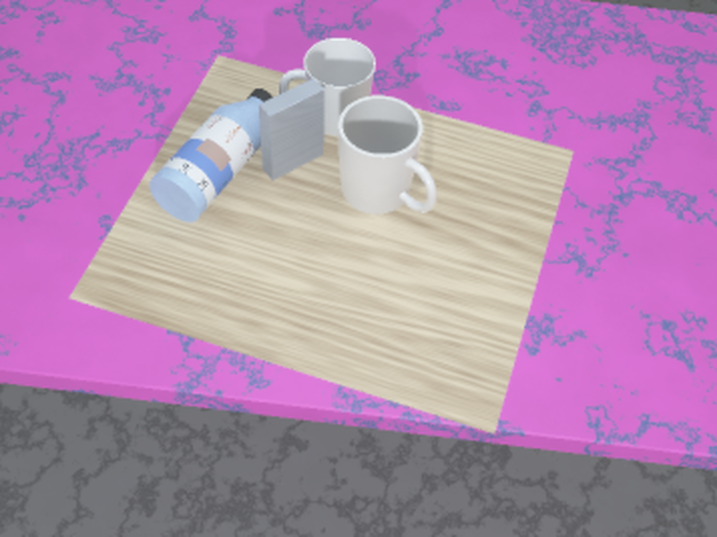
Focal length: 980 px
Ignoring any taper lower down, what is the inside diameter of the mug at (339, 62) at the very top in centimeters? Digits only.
7
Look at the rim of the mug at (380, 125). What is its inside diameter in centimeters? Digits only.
8
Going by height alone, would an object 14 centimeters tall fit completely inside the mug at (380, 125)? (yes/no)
no
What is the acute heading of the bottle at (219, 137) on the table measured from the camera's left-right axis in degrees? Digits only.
60
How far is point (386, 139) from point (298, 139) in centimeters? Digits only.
9
